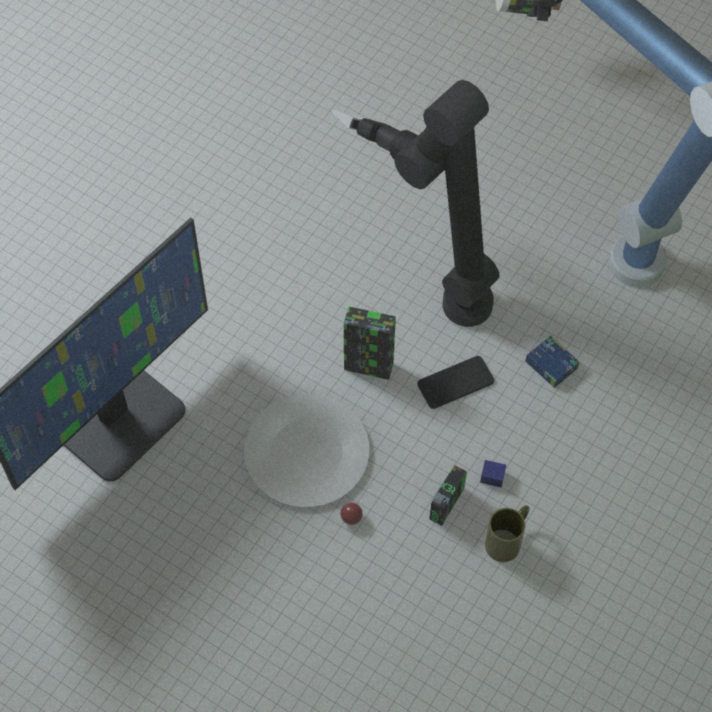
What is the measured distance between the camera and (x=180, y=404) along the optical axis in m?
3.05

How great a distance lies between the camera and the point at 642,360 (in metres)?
3.11

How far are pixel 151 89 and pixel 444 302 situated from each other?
85.3 cm

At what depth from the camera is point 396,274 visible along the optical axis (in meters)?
3.21

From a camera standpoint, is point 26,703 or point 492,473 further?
point 492,473

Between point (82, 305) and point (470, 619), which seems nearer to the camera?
point (470, 619)

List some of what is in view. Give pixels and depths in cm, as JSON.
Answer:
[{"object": "block", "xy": [493, 473], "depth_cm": 295.3}]

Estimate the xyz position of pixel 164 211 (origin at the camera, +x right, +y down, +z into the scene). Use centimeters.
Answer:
(-40.6, -30.7, 328.3)

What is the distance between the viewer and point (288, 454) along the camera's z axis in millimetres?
3003

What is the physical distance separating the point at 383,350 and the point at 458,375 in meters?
0.19

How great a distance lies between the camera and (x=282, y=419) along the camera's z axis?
3.04 m

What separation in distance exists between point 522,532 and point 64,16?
163.2cm

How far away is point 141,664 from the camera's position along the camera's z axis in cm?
280.4

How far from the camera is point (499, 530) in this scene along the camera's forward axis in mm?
2927

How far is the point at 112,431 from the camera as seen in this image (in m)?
3.02

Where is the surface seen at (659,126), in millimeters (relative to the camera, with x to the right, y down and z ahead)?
(664, -502, 3394)

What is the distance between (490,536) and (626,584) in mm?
276
